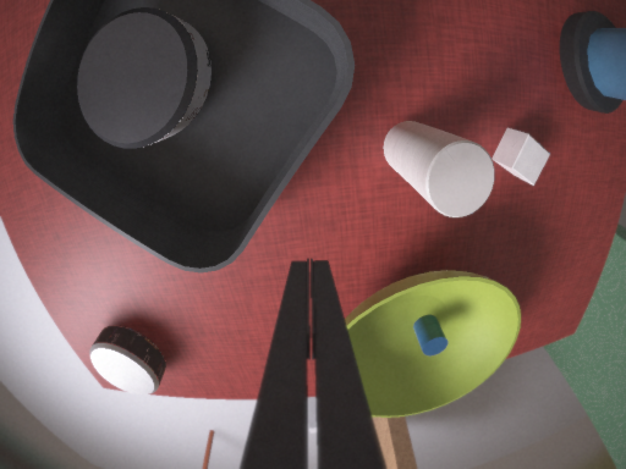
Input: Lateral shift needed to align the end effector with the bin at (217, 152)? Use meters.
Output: 0.060 m left
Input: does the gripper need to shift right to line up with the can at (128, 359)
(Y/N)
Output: N
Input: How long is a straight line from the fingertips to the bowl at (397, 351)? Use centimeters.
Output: 22.0 cm
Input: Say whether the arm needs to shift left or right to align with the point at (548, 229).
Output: right
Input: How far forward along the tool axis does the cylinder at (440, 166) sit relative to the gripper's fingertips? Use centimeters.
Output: 3.4 cm
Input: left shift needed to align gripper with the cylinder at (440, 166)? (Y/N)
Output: N
